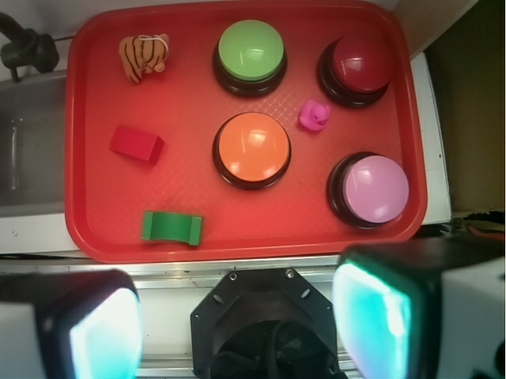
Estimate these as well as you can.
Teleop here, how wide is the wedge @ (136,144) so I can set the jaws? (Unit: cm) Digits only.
3.2
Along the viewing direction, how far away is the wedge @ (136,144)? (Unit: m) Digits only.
0.286
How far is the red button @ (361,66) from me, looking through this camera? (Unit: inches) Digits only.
10.9
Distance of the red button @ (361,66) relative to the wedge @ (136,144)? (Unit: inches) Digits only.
10.3
